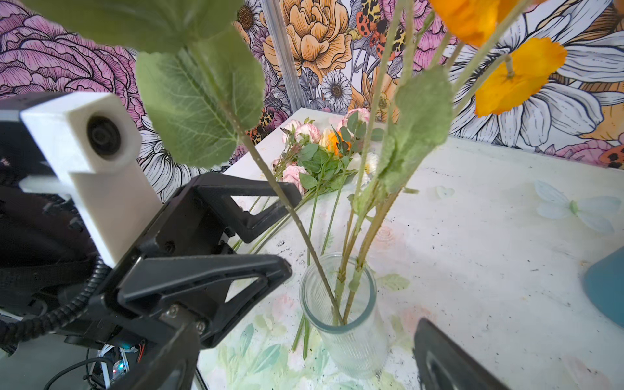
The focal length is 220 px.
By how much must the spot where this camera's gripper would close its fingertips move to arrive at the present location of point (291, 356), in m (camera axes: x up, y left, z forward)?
(-0.171, 0.022, 0.252)

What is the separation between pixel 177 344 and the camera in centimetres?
7.9

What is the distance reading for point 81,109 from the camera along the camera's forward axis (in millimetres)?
98

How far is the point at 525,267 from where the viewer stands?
335 mm

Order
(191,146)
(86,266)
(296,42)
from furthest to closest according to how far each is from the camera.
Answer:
(296,42) → (86,266) → (191,146)

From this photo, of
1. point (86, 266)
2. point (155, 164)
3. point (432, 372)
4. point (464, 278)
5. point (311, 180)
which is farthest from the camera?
point (155, 164)

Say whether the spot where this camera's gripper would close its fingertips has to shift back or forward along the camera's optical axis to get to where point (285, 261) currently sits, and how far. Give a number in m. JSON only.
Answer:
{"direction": "forward", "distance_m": 0.020}

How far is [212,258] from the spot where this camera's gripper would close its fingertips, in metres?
0.057

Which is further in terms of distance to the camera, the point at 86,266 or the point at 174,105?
the point at 86,266

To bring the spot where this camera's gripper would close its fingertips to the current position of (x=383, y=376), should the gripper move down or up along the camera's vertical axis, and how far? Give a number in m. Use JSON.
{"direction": "down", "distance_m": 0.169}

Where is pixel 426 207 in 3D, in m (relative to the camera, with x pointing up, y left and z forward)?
(-0.003, -0.245, 0.443)

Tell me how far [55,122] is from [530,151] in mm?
722

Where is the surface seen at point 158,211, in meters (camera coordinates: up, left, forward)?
(-0.003, 0.107, 0.158)

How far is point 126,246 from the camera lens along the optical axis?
0.133 meters

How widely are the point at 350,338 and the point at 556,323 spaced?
0.318 m

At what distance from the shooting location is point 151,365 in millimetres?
68

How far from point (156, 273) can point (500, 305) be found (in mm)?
424

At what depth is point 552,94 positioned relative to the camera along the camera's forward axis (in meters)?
0.406

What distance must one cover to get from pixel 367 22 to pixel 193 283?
66.9 cm

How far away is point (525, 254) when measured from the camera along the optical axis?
1.138 feet

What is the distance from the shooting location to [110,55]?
0.486 m

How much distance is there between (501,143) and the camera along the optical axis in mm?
510

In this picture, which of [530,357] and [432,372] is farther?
[530,357]

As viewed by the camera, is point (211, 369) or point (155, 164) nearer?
point (211, 369)

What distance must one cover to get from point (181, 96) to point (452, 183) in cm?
51.9

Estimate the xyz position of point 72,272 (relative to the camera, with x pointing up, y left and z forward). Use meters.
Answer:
(-0.043, 0.166, 0.154)

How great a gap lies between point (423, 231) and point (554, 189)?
0.243m
